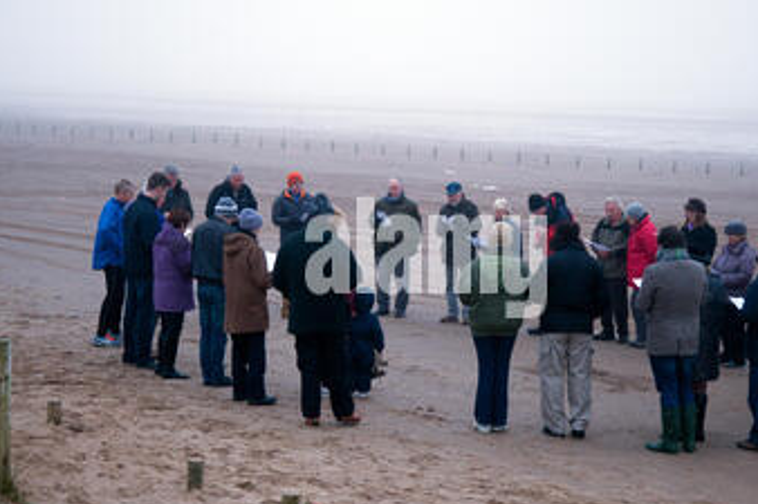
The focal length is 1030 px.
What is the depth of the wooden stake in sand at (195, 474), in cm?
679.3
